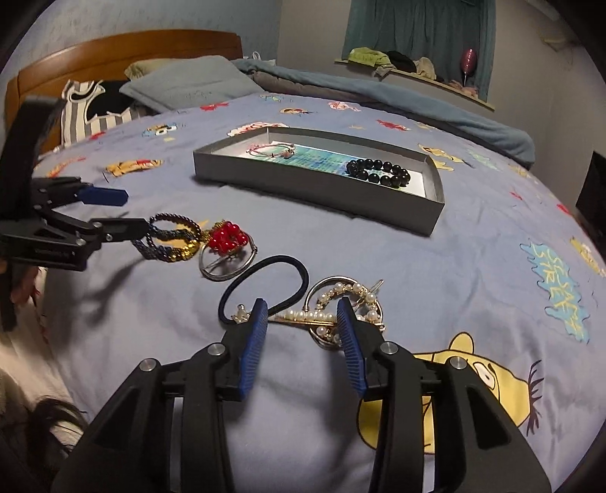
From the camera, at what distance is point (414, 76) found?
5.129 ft

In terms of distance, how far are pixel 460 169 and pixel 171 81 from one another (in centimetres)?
108.0

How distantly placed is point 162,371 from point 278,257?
0.110m

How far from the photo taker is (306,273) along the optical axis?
0.498 ft

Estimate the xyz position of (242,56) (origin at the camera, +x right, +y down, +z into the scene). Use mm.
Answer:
(-474, -1601, 1415)

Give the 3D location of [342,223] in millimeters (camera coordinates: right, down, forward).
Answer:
(38, -22, 204)

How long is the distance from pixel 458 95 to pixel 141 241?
8.358 feet

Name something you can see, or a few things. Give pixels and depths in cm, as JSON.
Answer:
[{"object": "pearl hair clip", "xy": [322, 316], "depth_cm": 12.9}]

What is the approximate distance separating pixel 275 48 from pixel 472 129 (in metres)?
2.116

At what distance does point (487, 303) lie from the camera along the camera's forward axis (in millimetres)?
124

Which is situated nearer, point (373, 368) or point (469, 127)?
point (373, 368)

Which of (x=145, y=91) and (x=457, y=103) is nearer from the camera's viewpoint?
(x=145, y=91)

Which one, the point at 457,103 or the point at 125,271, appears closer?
the point at 125,271

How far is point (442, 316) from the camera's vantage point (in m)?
0.126

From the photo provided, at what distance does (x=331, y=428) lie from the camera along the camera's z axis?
9.0cm

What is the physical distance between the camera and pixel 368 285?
146 mm

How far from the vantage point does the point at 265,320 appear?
113 mm

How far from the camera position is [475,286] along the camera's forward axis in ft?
0.458
